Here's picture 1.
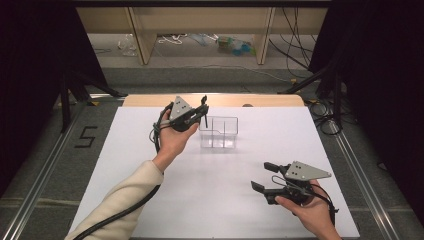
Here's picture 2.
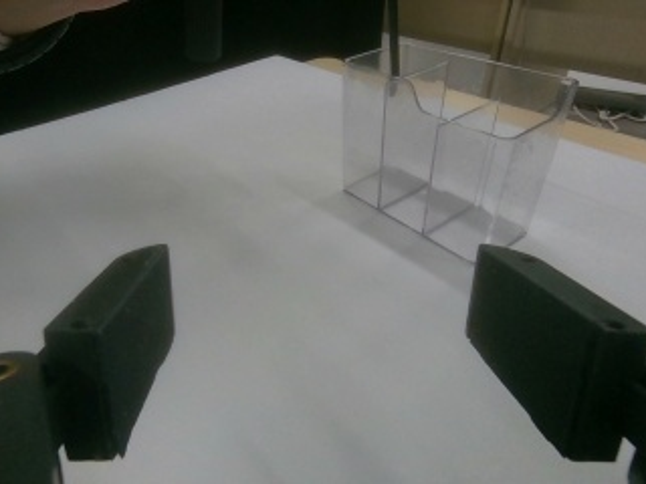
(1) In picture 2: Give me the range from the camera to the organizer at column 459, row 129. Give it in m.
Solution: 0.240 metres
